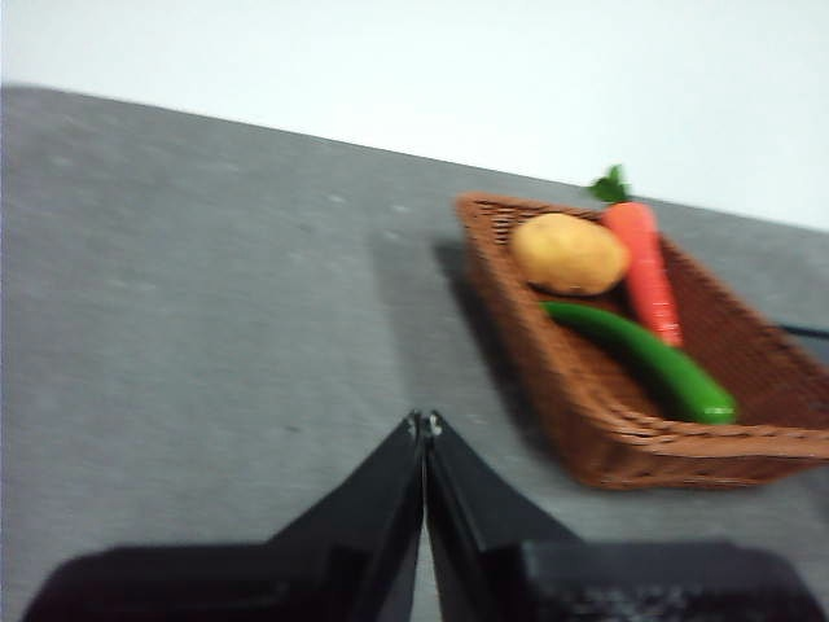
For someone standing behind the camera and facing the same way, is the pepper at [694, 395] to their left or right of the potato?
=> right
Sliding the pepper at [694, 395] straight sideways in the image until it meets the potato, which direction would it travel: right or left?
=> left
If one arm comes in from the left edge of the photo and another from the right, which arm is farther from the carrot, right or left?
=> left
Is 'go left' good advice for getting the gripper to the carrot, judging by the camera view?
=> no
Should a person facing the camera turn left to look at the brown wicker basket at [614, 437]?
=> yes
